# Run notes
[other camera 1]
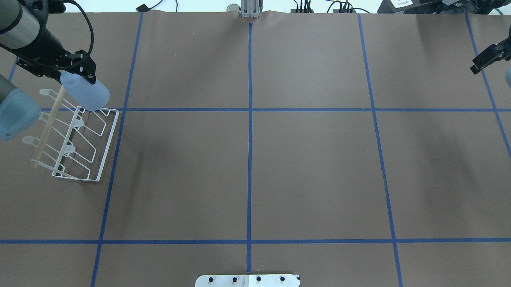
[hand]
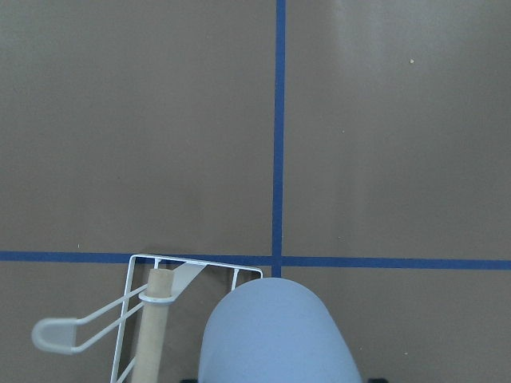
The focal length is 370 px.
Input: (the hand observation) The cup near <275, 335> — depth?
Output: From the lens, the cup near <275, 335> is about 14.7 cm away.
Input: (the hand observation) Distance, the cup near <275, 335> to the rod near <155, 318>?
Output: From the cup near <275, 335> to the rod near <155, 318> it is 8.3 cm.
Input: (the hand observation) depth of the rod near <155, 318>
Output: Relative to the camera, the rod near <155, 318> sits at a depth of 20.1 cm.
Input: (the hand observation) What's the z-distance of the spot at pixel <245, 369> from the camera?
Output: Along the camera's viewing axis, the spot at pixel <245, 369> is 13.3 cm out.
